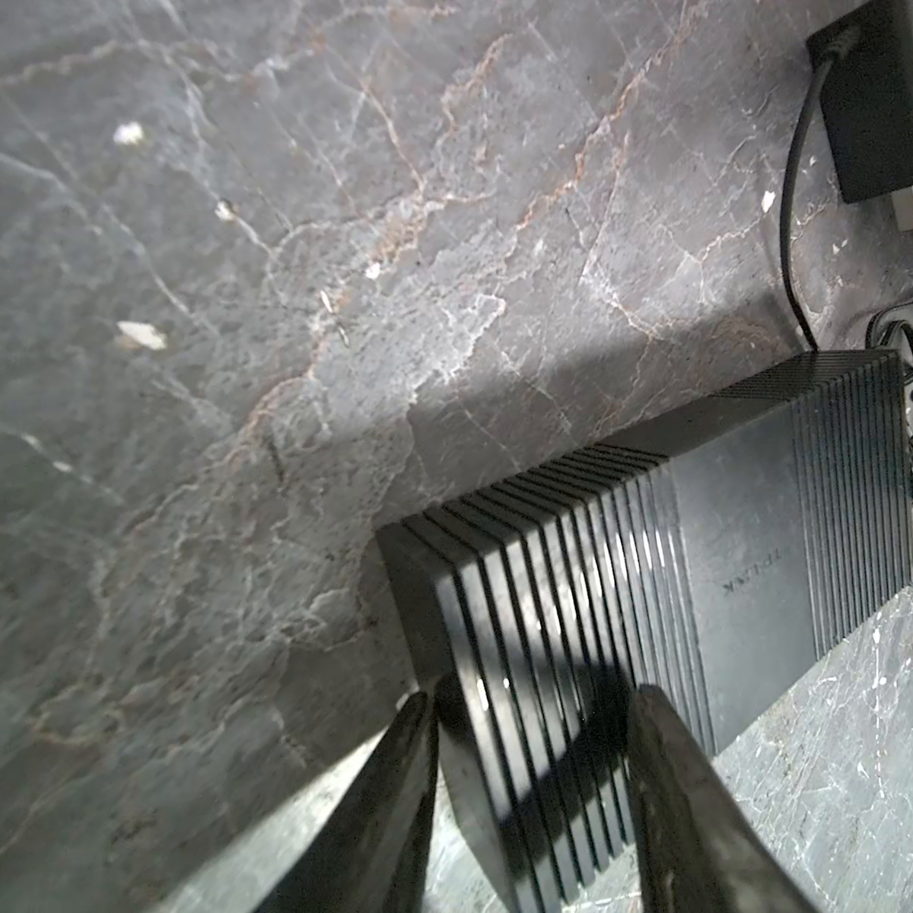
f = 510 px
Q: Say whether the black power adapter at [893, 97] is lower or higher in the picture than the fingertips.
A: Higher
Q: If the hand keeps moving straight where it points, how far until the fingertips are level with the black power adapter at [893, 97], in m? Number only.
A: 0.105
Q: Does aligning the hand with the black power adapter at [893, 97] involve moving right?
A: Yes
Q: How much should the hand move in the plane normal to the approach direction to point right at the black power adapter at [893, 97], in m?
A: right 0.104, up 0.102
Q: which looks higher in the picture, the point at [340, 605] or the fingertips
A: The point at [340, 605]
